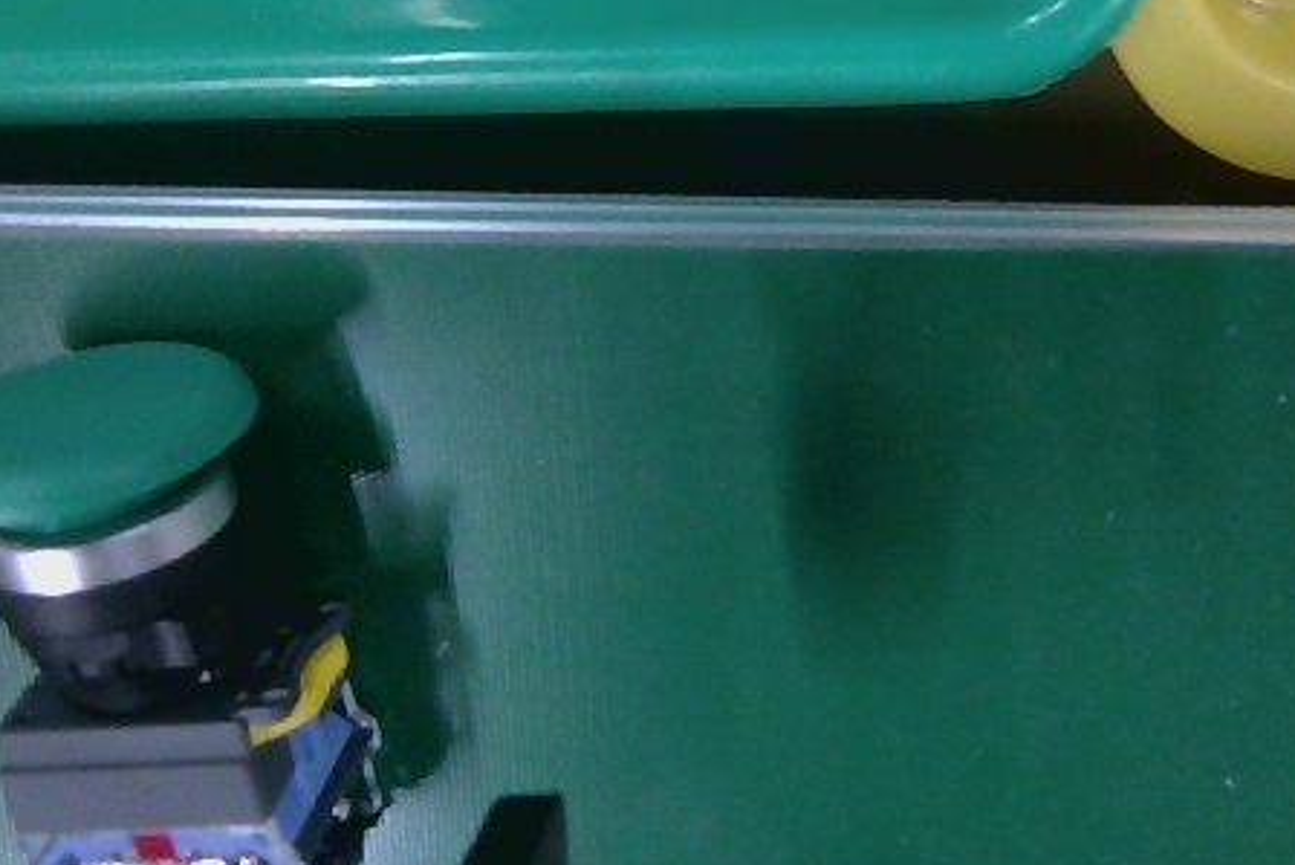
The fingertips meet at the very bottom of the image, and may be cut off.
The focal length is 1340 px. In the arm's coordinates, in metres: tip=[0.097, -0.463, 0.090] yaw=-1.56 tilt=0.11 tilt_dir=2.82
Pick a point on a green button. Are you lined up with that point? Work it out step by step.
Green button: at (70, 444)
Where the gripper would land: (925, 727)
Gap right in the image ≈ -0.100 m
Gap up in the image ≈ 0.047 m
Image right, in the arm's axes = (cos(yaw), sin(yaw)) = (cos(-1.56), sin(-1.56)) = (0.011, -1.000)
Image up, in the arm's axes = (-sin(yaw), cos(yaw)) = (1.000, 0.011)
Move = gap right * image right + gap up * image up = -0.100 * (0.011, -1.000) + 0.047 * (1.000, 0.011) = (0.046, 0.101) m
New position = tip + move = (0.097, -0.463) + (0.046, 0.101) = (0.143, -0.362) m
Distance to move = sqrt(0.046^2 + 0.101^2) = 0.111 m
Lined up (within 0.02 m)? 0.111 >= 0.02, so no
